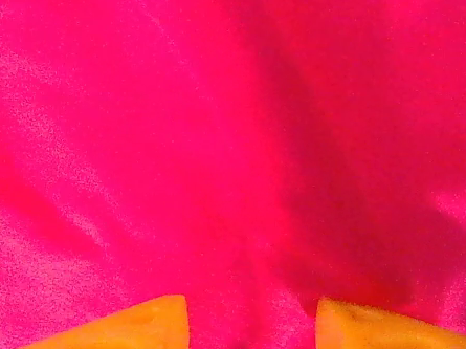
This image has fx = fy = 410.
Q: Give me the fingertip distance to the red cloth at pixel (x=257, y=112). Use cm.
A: 4.6 centimetres.
